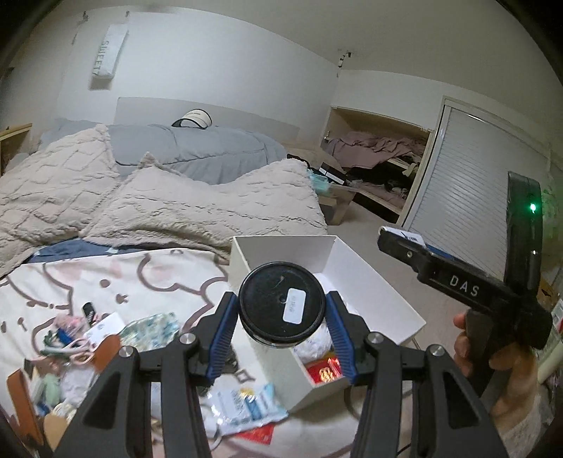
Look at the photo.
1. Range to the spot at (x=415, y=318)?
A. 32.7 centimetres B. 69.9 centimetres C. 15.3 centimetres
A
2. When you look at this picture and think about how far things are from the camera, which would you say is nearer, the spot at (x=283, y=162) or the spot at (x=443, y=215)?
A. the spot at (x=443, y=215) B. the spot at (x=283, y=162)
B
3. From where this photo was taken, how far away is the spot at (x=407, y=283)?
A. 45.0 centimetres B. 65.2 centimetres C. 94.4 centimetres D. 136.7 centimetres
B
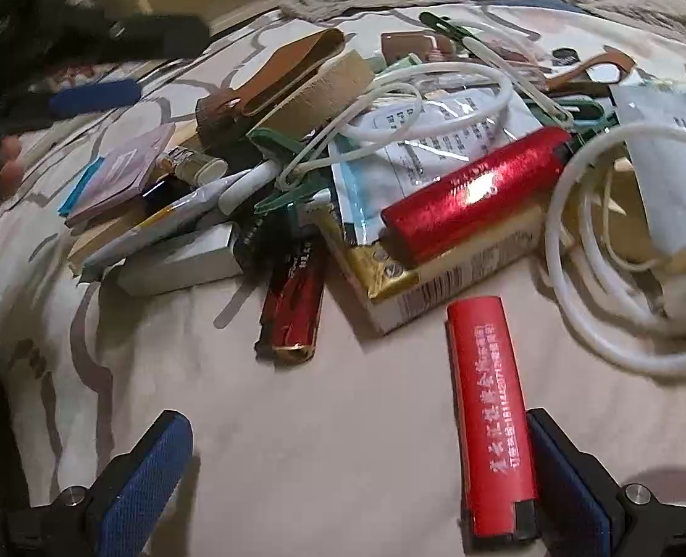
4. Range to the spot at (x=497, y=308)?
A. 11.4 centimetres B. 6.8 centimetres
A
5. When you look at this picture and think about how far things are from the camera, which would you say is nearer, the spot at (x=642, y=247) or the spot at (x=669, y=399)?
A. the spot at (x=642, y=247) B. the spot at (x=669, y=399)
B
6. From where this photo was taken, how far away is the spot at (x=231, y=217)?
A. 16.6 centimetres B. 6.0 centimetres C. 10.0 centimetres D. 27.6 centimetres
A
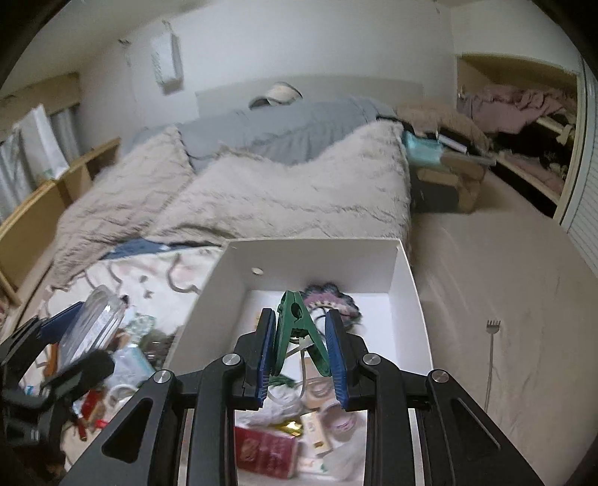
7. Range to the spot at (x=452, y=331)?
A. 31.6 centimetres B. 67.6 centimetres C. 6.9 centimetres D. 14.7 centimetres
A
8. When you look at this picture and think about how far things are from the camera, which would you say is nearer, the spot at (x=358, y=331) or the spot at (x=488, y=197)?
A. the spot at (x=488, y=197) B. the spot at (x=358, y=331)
B
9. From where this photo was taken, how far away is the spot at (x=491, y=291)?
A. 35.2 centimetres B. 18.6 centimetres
A
